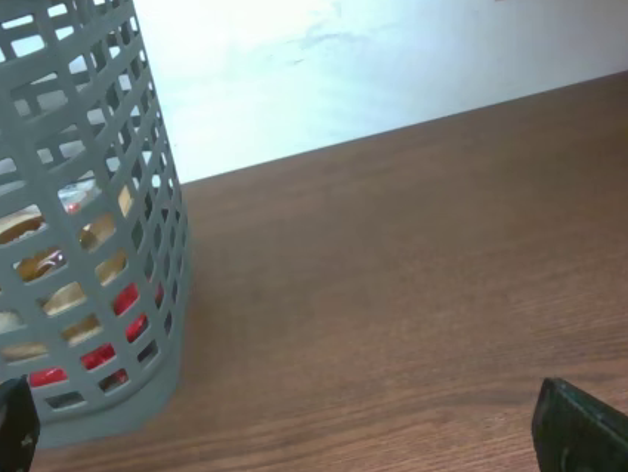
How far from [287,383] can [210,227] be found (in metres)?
0.241

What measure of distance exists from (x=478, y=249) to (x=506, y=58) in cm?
33.3

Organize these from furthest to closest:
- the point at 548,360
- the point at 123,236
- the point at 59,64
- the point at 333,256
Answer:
the point at 333,256 > the point at 548,360 > the point at 123,236 > the point at 59,64

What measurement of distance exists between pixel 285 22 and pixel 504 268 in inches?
14.28

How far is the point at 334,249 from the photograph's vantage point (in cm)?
43.6

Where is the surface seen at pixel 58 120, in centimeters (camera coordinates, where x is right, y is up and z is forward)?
(-11.6, 5.2, 21.1)

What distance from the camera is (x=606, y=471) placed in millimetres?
71

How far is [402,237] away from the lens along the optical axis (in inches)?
17.05

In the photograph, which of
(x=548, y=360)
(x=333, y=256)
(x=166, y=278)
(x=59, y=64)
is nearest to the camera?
(x=59, y=64)

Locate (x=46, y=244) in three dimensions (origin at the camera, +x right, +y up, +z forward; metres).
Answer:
(-0.127, -0.004, 0.220)

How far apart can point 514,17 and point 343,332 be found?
0.466 metres

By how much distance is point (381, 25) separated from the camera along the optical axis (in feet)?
1.848

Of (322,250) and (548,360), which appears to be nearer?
(548,360)

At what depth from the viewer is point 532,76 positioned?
0.631 meters

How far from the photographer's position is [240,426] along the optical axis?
298mm

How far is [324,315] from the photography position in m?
0.367

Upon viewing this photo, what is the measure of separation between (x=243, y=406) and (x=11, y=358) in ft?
0.456

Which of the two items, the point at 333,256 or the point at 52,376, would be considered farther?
the point at 333,256

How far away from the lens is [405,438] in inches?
10.75

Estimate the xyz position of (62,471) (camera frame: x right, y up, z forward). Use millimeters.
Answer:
(-157, -147, 292)

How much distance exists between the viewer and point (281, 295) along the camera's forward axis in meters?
0.396

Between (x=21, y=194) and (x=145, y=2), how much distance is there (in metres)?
0.387

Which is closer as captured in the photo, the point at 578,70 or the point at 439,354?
the point at 439,354
